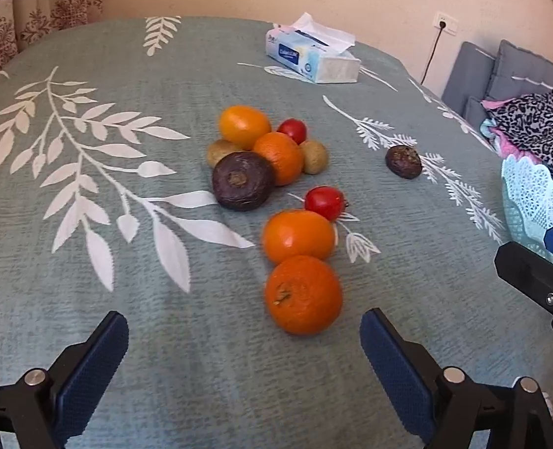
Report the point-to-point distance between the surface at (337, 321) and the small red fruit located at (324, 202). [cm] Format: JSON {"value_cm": 8.0}
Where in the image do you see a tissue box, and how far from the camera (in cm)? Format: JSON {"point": [312, 56], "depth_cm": 36.5}
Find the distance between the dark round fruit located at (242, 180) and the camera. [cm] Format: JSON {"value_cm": 19.4}
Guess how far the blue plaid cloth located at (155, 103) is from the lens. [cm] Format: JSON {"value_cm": null}
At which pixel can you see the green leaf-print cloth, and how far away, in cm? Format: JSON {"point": [0, 272], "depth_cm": 12.3}
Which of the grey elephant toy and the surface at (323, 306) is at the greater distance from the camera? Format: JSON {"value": null}
